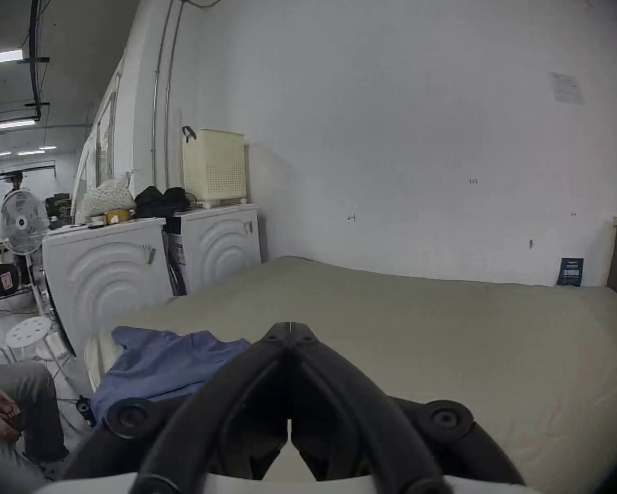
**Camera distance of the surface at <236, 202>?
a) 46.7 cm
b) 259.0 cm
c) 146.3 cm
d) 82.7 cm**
c) 146.3 cm

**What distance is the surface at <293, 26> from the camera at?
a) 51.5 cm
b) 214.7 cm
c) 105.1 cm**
c) 105.1 cm

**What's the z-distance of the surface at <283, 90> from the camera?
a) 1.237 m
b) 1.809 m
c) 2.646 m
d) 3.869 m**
a) 1.237 m

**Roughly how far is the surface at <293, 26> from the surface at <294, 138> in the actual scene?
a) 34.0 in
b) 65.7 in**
a) 34.0 in

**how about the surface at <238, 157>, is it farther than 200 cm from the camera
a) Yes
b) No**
b) No

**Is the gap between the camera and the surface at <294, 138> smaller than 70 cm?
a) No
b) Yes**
a) No

